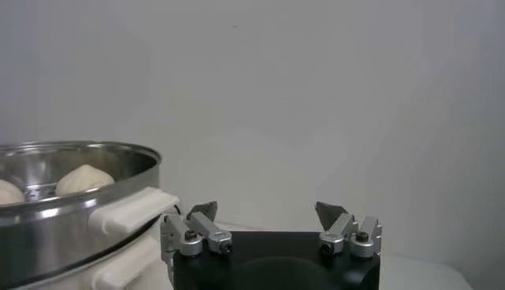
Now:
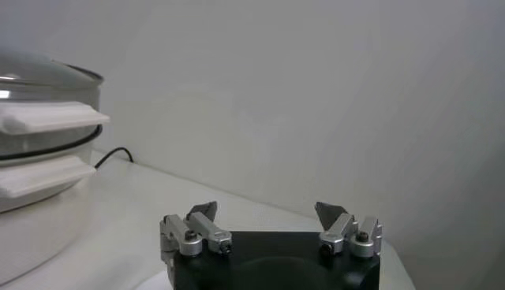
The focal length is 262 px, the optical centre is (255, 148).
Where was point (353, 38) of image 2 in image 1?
[379, 71]
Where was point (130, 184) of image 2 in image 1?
hidden
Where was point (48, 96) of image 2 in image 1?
[129, 191]
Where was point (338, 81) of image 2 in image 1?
[371, 113]
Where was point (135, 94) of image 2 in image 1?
[176, 150]
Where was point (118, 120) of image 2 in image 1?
[163, 177]
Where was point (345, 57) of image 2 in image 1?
[373, 90]
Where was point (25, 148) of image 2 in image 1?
[117, 241]
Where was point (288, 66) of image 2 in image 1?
[318, 106]
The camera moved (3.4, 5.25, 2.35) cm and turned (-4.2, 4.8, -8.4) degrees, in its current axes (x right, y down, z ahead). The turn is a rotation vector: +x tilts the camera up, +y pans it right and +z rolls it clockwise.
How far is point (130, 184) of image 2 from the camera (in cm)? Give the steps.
In image 1: hidden, so can't triangulate
Depth ≈ 52.9 cm
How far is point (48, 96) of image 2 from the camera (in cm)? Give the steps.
In image 1: (129, 191)
Lens distortion: small
With the camera's turn undone = (129, 191) rotated by (4.2, -4.8, 8.4) degrees = (98, 152)
Shift in y = 152 − 96 = 56 px
Pixels from centre = 152 − 148 = 4 px
Depth = (focal length × move down − pixels from centre × move ahead) ÷ shift = (262 × 5.25 − 4 × 2.35) ÷ 56 = (1375.5 − 9.4) ÷ 56 = 1366.1 ÷ 56 = 24.4 cm
